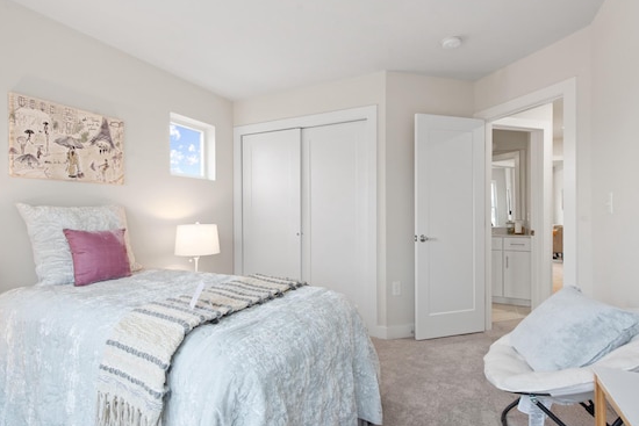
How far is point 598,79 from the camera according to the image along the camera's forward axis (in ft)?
7.29

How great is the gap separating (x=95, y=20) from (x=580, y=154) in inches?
136

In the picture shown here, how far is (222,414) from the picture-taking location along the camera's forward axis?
3.43ft

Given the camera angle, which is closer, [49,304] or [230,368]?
[230,368]

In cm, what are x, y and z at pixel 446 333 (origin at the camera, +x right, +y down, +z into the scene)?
(118, 113, 321)

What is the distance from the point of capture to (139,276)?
2.15 m

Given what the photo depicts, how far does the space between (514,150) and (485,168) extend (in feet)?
4.77

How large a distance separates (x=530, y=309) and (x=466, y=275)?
149 cm

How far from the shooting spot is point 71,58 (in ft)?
7.48

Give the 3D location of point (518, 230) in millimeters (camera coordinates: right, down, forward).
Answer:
(2466, 217, 4307)

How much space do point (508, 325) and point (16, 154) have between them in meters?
4.38

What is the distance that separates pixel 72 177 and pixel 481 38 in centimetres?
314

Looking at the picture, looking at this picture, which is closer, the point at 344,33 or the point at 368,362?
the point at 368,362

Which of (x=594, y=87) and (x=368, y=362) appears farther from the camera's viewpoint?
(x=594, y=87)

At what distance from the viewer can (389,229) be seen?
3.19 metres

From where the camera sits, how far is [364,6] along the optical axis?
84.8 inches

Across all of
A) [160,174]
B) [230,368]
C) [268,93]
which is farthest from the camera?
[268,93]

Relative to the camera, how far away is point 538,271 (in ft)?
13.1

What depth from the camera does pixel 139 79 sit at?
2.78 meters

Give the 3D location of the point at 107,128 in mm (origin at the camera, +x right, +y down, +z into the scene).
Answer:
(-1622, -648, 2499)

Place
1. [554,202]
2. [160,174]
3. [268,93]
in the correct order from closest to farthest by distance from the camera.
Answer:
[160,174], [268,93], [554,202]

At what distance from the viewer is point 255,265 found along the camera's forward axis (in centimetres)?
382

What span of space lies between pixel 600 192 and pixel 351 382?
6.42 feet
